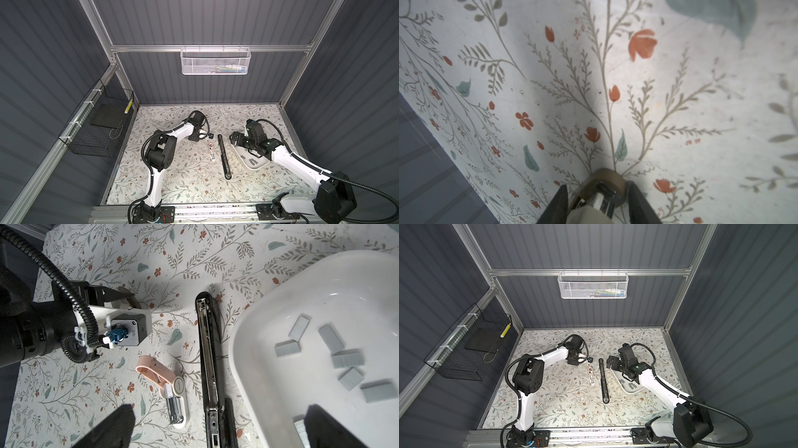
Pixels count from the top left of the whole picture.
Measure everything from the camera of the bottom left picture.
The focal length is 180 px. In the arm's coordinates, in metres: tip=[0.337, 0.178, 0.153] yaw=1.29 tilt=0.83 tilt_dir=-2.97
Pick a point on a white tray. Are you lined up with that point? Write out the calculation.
White tray: pixel (239, 356)
Going straight down, the gripper lands at: (261, 388)
Gap right in the image ~ -0.017 m
Gap up in the image ~ 0.029 m
Image right, in the arm's axes = (cos(yaw), sin(yaw)) = (cos(1.29), sin(1.29)) = (0.277, 0.961)
Image up, in the arm's axes = (-sin(yaw), cos(yaw)) = (-0.961, 0.277)
Move = gap right * image right + gap up * image up = -0.017 * (0.277, 0.961) + 0.029 * (-0.961, 0.277) = (-0.033, -0.008) m
New position = tip + move = (0.337, 0.178) + (-0.033, -0.008) = (0.304, 0.170) m
Distance to move = sqrt((-0.033)**2 + (-0.008)**2) = 0.034 m
Lined up (within 0.02 m)? 0.034 >= 0.02, so no
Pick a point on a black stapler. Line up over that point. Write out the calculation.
Black stapler: pixel (208, 356)
Going straight down, the gripper lands at: (261, 388)
Gap right in the image ~ -0.069 m
Gap up in the image ~ 0.032 m
Image right, in the arm's axes = (cos(yaw), sin(yaw)) = (cos(1.29), sin(1.29)) = (0.277, 0.961)
Image up, in the arm's axes = (-sin(yaw), cos(yaw)) = (-0.961, 0.277)
Move = gap right * image right + gap up * image up = -0.069 * (0.277, 0.961) + 0.032 * (-0.961, 0.277) = (-0.050, -0.057) m
New position = tip + move = (0.337, 0.178) + (-0.050, -0.057) = (0.287, 0.121) m
Distance to move = sqrt((-0.050)**2 + (-0.057)**2) = 0.076 m
Lined up before moving (within 0.02 m)? 0.076 >= 0.02, so no
